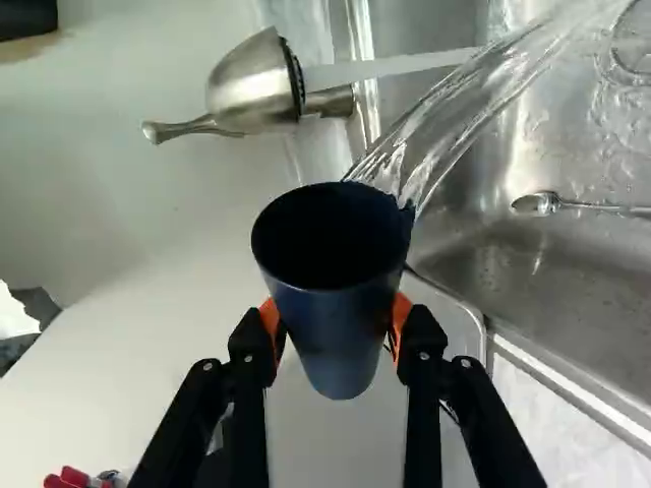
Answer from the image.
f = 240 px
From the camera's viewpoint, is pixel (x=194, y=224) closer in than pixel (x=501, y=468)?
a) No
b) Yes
a)
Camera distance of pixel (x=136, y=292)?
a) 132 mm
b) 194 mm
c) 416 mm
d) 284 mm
c)
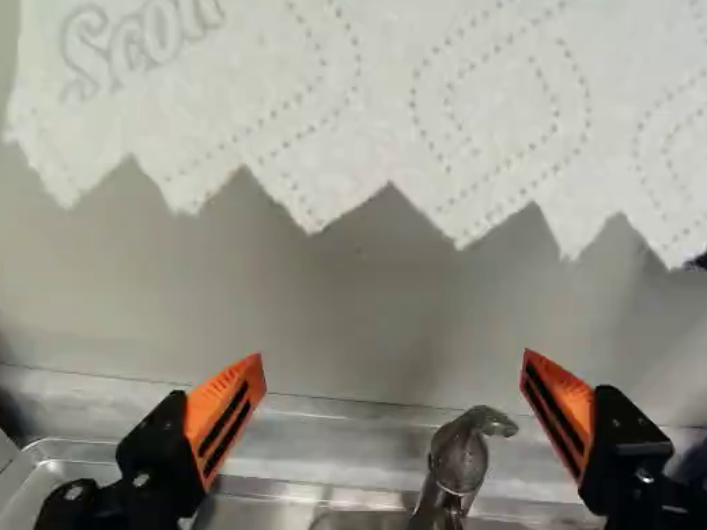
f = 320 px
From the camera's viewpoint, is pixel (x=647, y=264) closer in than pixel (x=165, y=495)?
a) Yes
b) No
b)
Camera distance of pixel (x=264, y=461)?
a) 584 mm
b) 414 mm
b)
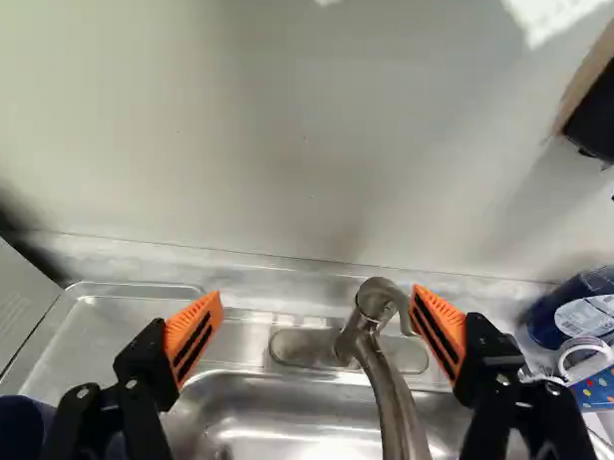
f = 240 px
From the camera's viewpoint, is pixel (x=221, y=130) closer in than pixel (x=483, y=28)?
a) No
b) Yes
a)
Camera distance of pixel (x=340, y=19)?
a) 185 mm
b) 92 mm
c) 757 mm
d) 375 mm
a)
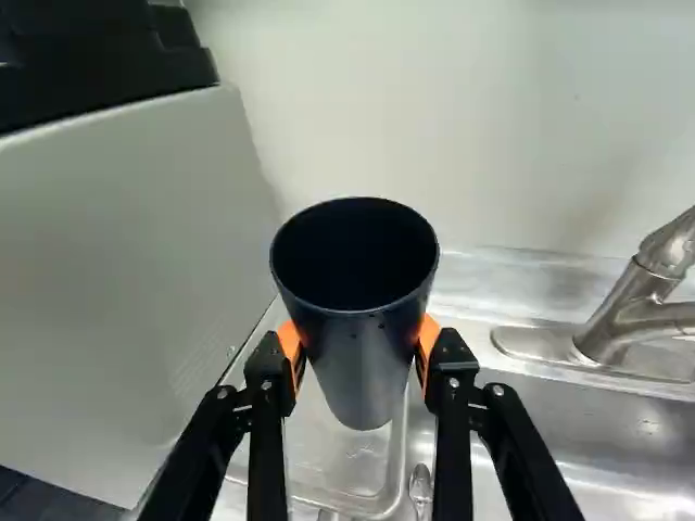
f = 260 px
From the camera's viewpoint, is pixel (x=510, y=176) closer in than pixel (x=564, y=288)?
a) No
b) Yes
b)
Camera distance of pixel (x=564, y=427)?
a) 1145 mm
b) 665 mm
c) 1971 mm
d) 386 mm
d)
